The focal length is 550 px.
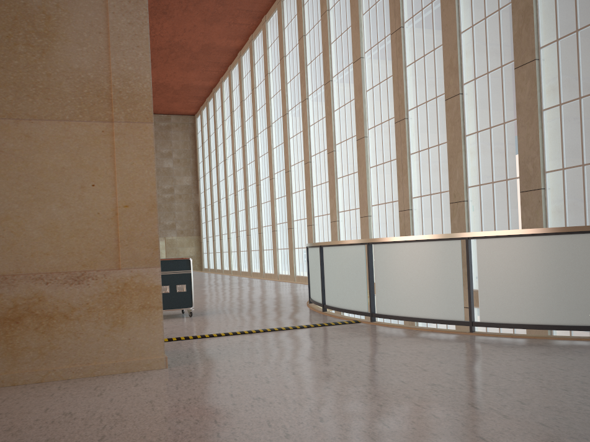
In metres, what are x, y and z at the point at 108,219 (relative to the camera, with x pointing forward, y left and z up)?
(7.65, 2.61, 0.02)

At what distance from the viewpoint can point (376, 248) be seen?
1131 cm

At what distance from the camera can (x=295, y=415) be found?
5.23 meters

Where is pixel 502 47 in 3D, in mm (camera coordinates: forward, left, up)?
(16596, -6106, 5105)

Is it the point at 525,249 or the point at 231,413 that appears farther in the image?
the point at 525,249

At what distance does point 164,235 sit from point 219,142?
14.6 m

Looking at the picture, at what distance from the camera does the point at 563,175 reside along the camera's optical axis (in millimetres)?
14455

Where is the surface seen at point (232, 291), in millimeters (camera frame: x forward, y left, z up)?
(22991, 2617, -2960)

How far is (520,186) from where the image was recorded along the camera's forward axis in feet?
51.6

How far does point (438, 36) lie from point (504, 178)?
6.08 metres

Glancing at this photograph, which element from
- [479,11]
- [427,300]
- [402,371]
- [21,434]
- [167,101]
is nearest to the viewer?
[21,434]

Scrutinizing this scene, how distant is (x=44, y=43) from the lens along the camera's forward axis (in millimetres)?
7537

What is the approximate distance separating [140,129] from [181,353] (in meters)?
3.64

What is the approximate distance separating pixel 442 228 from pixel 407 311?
30.9ft

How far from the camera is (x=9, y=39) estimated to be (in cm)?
739

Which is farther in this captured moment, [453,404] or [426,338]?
[426,338]

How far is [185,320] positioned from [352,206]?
1421 cm

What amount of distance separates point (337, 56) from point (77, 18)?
20859mm

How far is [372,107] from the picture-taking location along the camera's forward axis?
79.0 feet

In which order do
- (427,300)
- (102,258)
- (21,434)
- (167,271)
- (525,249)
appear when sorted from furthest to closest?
1. (167,271)
2. (427,300)
3. (525,249)
4. (102,258)
5. (21,434)

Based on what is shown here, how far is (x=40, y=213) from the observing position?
290 inches

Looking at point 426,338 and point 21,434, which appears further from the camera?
point 426,338

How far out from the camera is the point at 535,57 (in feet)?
49.8
